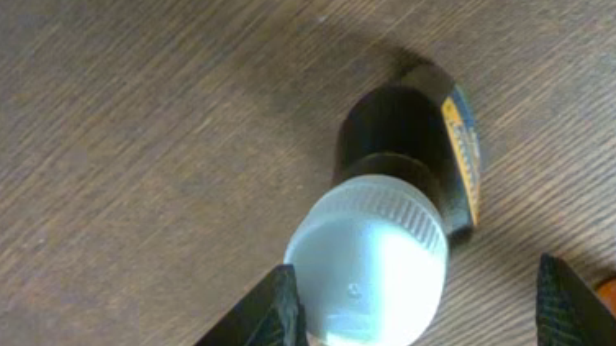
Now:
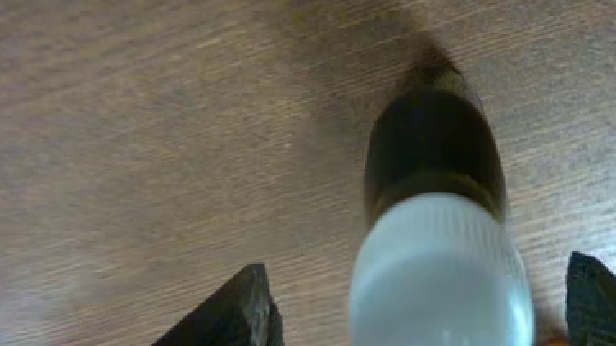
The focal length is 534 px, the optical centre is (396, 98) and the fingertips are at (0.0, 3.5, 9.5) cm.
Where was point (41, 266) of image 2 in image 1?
out of view
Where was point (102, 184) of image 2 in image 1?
[165, 275]
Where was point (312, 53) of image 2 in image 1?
[289, 100]
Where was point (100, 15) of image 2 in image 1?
[114, 134]
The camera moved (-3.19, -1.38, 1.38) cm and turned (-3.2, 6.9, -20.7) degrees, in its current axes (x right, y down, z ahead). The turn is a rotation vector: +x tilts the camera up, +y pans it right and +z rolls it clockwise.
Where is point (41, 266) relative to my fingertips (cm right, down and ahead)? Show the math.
Same point in image 1: out of view, so can't triangulate
Depth ≈ 21.2 cm
Right of the camera ≈ -14.3 cm
Down from the camera ≈ 6.8 cm
Offset = (right, down, depth) - fingertips = (-14.3, 6.8, 21.2) - (0.0, 3.5, 9.5) = (-14.3, 3.3, 11.7) cm
Is that point where the fingertips would close? no
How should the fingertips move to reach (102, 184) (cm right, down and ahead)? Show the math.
Same point in image 1: (165, 275)
Lens distortion: small
Without the rotation = (165, 275) rotated by (3.2, -6.9, 20.7) degrees = (42, 145)
Disparity in x = 42 - 102 = -60 px
Pixels from centre = 42 - 396 = -354 px
Depth = (focal length × move right - pixels from centre × move ahead) / disparity = (534 × (-3.19) - (-354) × 1.38) / (-60) = (-1703.46 - (-488.52)) / (-60) = -1214.94 / (-60) = 20.2 cm
Right of the camera = (x - centre x) × depth / focal length = (102 - 396) × 20.2 / 534 = -11.1 cm
Down from the camera = (y - centre y) × depth / focal length = (184 - 98) × 20.2 / 534 = 3.3 cm
Offset = (right, down, depth) - fingertips = (-11.1, 3.3, 20.2) - (0.0, 3.5, 9.5) = (-11.1, -0.2, 10.7) cm
Is that point where the fingertips would close? no
